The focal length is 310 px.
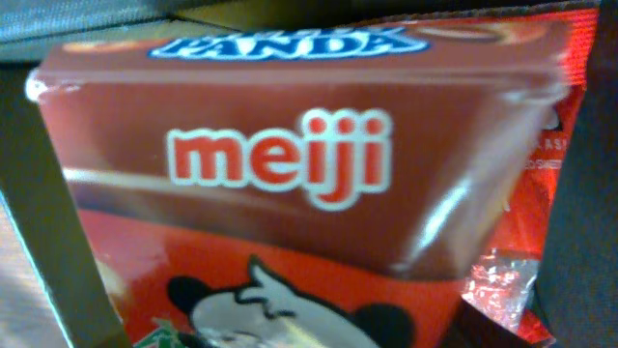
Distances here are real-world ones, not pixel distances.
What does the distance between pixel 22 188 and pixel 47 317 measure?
0.731ft

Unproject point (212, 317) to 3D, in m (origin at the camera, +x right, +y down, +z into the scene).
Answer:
(-0.019, 0.029, 0.062)

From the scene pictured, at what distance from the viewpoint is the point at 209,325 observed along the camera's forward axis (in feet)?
0.208

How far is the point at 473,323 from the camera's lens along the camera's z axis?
0.061 metres

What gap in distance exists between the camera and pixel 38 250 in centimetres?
10.8

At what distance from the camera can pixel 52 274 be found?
0.112 metres

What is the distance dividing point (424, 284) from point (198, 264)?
0.135 ft

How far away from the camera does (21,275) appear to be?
9.58 inches

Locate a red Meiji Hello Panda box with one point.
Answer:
[291, 243]

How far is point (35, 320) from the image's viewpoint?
0.855 feet

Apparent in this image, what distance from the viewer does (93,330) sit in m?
0.119

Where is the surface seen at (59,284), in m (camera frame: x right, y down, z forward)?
(-0.090, 0.041, 0.113)

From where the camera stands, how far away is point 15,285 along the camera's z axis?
0.818ft
